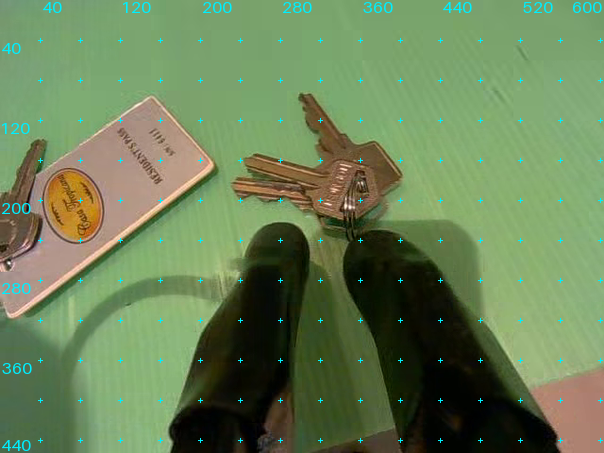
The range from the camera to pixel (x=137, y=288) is 12.0 cm.
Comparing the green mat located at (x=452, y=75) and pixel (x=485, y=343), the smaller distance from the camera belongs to pixel (x=485, y=343).
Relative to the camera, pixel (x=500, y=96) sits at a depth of 12.7 cm.
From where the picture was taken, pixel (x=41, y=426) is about 10.9 cm away.
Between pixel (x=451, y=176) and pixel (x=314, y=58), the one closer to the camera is pixel (x=451, y=176).
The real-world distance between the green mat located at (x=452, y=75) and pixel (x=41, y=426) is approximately 16.9 cm.
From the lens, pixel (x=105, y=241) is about 12.5 cm away.
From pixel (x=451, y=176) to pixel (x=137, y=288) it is 10.4 cm.
